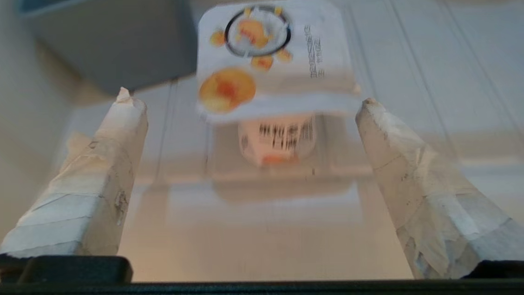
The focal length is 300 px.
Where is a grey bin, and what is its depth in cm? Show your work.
Pixel: (118, 30)
Edges: (42, 40), (193, 20)
Apparent span = sqrt((193 - 42)^2 + (40 - 20)^2) = 152 px
Actual span: about 11.5 cm
Distance = focal length * actual span / apparent span = 300 * 11.5 / 152 = 22.7 cm
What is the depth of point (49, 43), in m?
0.227
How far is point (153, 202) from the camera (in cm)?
23.2
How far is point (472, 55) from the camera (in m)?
0.241
